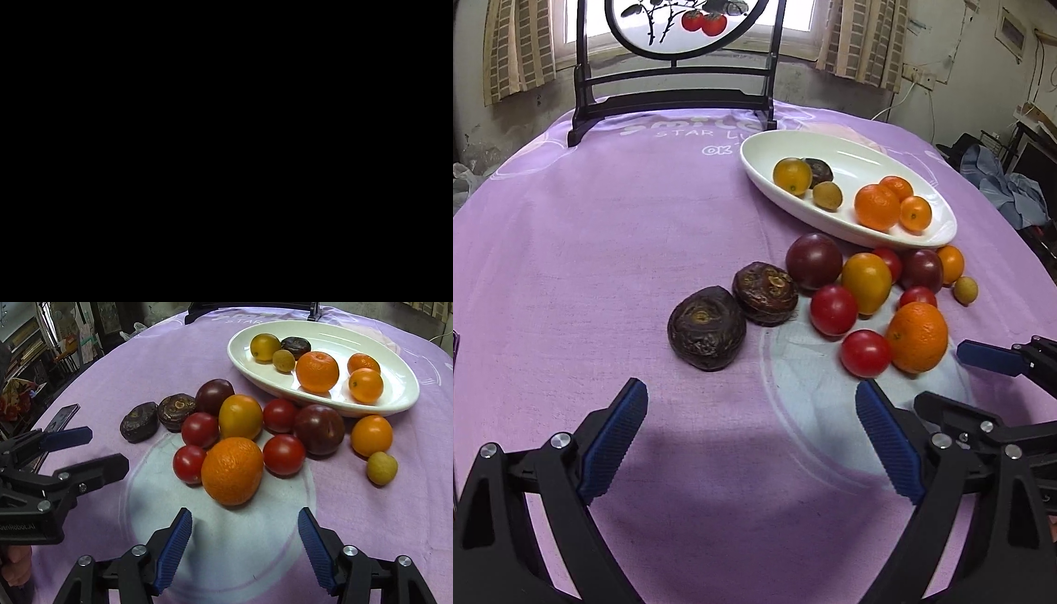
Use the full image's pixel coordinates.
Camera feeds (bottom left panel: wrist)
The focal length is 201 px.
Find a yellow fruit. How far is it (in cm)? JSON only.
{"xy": [240, 417], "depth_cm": 14.9}
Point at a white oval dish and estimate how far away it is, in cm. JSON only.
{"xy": [405, 391], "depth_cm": 17.8}
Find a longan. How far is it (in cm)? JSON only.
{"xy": [381, 468], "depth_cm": 12.3}
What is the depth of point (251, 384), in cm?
22.1
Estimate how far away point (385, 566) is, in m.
0.064
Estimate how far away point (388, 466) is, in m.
0.122
